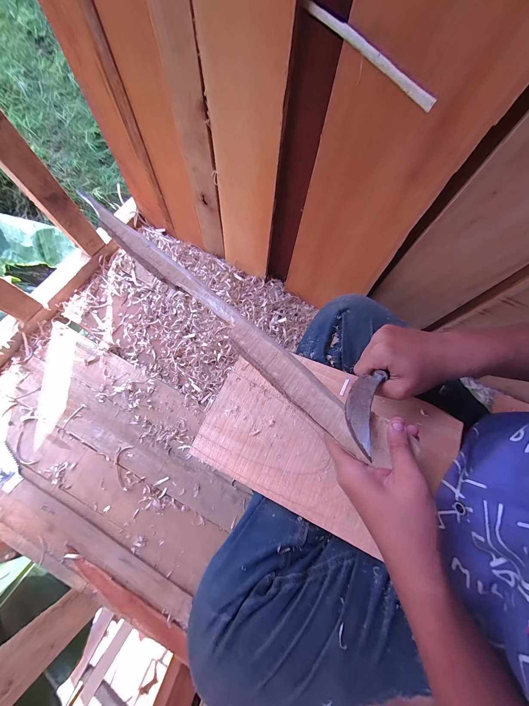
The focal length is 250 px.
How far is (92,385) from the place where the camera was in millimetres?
543

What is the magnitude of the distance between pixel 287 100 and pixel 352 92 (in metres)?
0.088

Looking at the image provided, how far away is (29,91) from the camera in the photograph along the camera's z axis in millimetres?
1733

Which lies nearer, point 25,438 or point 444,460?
point 444,460

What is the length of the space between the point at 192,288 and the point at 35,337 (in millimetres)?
522

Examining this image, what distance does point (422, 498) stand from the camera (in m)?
0.204

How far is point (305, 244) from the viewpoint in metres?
0.472

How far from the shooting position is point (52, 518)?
0.460 metres

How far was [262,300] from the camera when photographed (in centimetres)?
61.3

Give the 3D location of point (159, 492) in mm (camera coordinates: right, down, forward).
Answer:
(-204, 271, 490)

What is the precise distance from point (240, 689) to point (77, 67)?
32.41 inches

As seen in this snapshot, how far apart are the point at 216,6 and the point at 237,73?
5.0cm

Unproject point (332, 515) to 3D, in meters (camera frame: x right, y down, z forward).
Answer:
(0.084, 0.202, 0.313)

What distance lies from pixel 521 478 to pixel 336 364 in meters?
0.229

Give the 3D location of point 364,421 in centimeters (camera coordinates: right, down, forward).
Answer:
(9.1, 6.2, 22.9)

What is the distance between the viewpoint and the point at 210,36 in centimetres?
28.3

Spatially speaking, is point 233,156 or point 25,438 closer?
point 233,156

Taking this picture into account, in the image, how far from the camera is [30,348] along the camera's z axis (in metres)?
0.550

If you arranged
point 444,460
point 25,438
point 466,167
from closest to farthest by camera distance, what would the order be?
point 466,167
point 444,460
point 25,438

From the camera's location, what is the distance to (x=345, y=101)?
0.268 meters

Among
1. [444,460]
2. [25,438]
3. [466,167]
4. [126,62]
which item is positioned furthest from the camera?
[25,438]

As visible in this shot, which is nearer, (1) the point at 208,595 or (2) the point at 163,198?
(1) the point at 208,595

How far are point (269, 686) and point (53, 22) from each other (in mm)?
844
